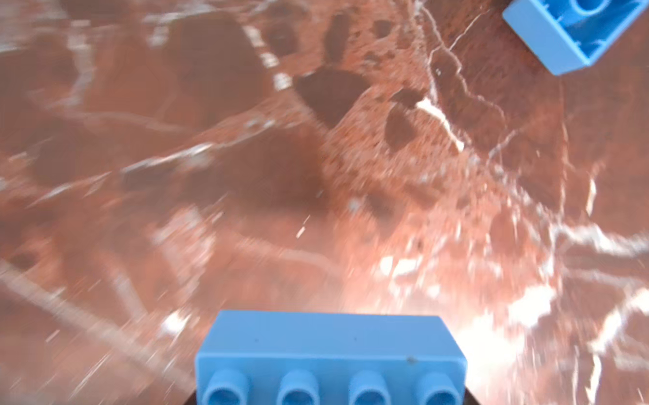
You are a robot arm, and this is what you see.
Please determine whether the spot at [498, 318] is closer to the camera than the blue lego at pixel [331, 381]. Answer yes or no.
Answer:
No.
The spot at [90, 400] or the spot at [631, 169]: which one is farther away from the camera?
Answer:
spot at [90, 400]
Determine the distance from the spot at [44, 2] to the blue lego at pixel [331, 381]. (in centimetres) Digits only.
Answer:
18.0
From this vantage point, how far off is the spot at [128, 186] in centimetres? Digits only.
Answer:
15.4
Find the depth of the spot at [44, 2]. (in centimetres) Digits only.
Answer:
14.3
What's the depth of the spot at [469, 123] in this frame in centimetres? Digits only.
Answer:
14.0
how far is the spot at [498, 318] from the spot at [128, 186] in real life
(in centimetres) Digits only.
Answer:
18.3
